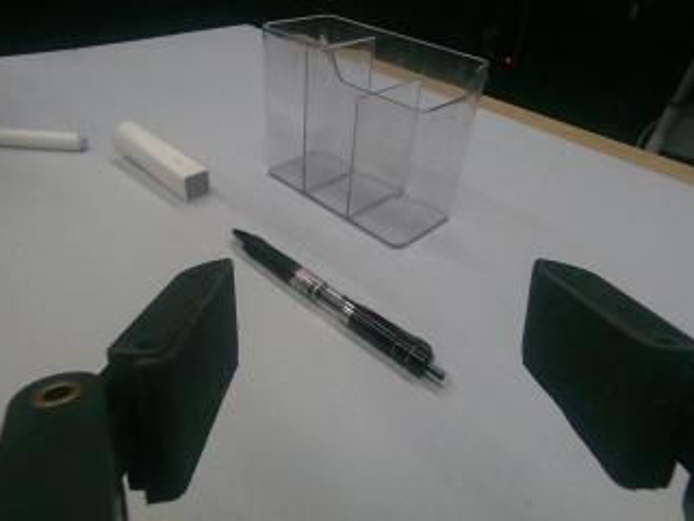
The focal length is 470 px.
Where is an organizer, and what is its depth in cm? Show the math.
Pixel: (393, 77)
Opposite edges: (267, 105), (462, 157)
Apparent size = √((462 − 267)² + (157 − 105)²) = 202 px
Actual size ≈ 13.0 cm
Depth = focal length × actual size ÷ apparent size = 470 × 13.0 ÷ 202 = 30.2 cm
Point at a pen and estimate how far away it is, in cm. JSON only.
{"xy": [384, 335], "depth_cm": 21.6}
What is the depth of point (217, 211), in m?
0.304
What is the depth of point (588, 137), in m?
0.497
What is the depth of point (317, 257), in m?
0.273
